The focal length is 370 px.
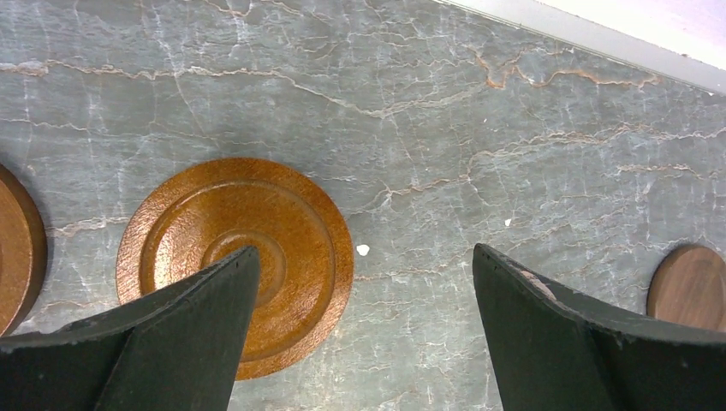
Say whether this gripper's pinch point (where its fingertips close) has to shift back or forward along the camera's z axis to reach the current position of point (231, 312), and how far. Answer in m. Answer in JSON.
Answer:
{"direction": "back", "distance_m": 0.032}

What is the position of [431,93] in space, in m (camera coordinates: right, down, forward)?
(0.037, -0.066, 0.217)

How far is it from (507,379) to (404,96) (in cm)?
15.5

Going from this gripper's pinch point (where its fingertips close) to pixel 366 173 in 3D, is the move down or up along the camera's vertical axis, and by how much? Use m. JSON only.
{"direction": "up", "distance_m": 0.037}

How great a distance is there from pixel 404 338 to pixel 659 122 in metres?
0.250

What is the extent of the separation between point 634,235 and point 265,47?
28.5cm

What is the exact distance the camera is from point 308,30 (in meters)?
0.194

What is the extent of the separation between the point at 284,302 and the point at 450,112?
0.144 meters

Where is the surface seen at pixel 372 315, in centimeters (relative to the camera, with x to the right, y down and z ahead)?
(0.2, 6.3, 21.3)

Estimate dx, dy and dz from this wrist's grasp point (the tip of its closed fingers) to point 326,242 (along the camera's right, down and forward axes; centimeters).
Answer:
(-2.0, 0.0, 4.6)

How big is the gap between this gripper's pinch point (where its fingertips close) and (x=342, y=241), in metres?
0.051

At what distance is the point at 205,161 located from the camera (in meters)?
0.182

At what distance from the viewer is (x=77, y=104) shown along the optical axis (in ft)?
0.539

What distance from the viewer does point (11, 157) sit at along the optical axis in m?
0.158

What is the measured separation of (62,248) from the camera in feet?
0.543

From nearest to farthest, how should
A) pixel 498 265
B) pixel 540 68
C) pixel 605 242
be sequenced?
pixel 498 265 → pixel 540 68 → pixel 605 242

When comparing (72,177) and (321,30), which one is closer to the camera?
(72,177)

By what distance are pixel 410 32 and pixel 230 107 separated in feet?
0.357

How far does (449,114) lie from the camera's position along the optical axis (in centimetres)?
22.2

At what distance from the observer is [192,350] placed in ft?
0.299

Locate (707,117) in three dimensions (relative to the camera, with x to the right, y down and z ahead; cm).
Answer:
(27.0, -7.1, 29.2)

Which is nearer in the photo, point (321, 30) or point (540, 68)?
point (321, 30)

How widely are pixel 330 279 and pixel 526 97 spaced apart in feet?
0.556

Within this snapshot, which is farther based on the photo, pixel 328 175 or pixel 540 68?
pixel 540 68

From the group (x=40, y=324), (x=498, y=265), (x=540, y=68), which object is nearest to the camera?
(x=498, y=265)

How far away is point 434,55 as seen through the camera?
0.217 meters

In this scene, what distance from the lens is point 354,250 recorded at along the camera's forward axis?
20.8 centimetres
